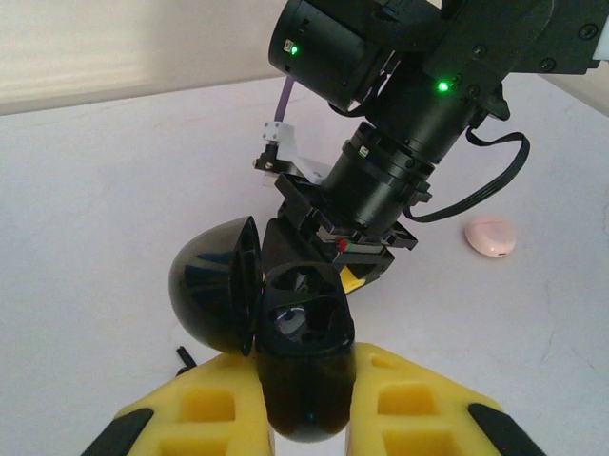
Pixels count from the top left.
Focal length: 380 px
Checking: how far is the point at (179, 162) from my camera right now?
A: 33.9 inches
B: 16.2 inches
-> B
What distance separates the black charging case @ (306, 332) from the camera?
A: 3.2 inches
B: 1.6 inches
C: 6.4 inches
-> A
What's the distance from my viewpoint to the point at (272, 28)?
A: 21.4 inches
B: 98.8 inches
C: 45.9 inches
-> A
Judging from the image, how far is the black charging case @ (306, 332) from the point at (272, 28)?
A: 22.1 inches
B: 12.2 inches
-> A
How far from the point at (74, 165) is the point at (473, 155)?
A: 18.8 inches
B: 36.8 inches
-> A
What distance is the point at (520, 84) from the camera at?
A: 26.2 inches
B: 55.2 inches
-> A
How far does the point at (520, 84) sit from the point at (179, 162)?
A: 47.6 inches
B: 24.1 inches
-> B
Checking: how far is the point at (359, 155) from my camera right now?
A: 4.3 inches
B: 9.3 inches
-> B
